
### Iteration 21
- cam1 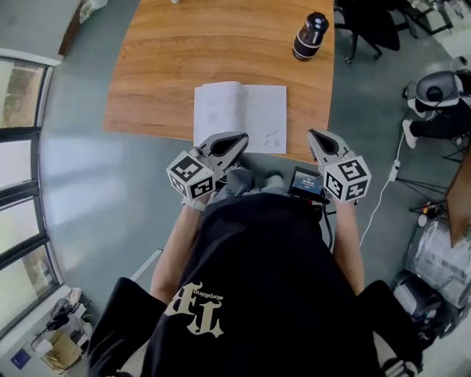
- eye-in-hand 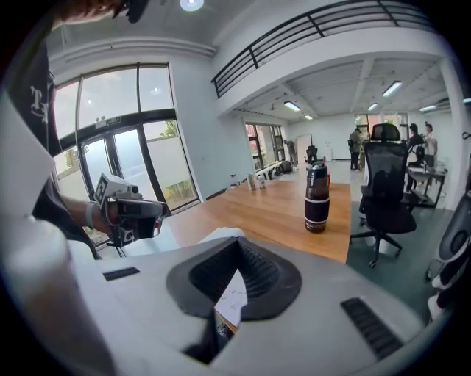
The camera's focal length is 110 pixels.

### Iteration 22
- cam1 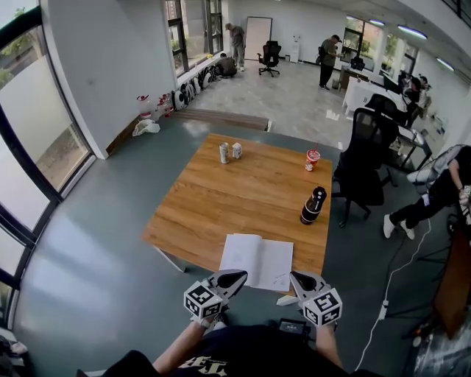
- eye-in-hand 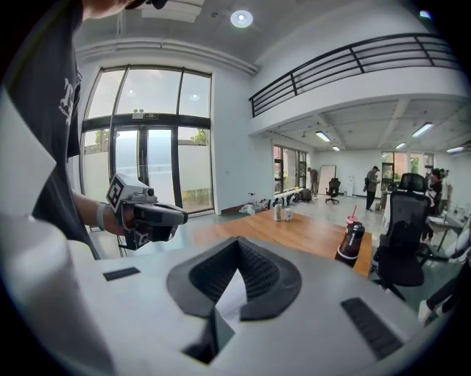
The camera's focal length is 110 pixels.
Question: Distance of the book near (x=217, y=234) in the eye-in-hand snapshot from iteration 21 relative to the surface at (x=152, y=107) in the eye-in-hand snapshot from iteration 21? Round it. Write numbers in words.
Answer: three hundred fifty-three centimetres

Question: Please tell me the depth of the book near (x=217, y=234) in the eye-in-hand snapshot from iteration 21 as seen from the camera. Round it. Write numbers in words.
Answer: fifty centimetres

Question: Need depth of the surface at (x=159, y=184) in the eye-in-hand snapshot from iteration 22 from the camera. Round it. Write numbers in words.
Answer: two hundred forty-eight centimetres

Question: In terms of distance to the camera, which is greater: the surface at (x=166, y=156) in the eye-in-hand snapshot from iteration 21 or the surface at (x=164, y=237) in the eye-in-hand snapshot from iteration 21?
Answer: the surface at (x=166, y=156) in the eye-in-hand snapshot from iteration 21

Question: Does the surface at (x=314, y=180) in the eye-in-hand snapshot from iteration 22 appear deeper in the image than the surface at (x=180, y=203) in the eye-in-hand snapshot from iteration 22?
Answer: yes

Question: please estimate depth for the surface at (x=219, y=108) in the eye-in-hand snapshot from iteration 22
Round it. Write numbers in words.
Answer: two hundred eighty-two centimetres

